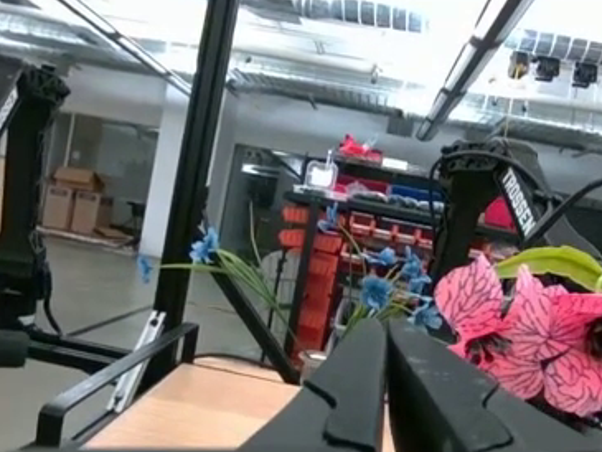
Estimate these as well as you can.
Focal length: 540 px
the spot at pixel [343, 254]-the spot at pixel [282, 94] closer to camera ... spot at pixel [343, 254]
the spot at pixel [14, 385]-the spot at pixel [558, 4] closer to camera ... spot at pixel [14, 385]
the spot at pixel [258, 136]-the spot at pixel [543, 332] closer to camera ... spot at pixel [543, 332]
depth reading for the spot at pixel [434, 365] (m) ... 0.08
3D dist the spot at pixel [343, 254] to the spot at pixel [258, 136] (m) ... 2.69
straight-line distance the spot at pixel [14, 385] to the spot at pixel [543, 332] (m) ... 3.08
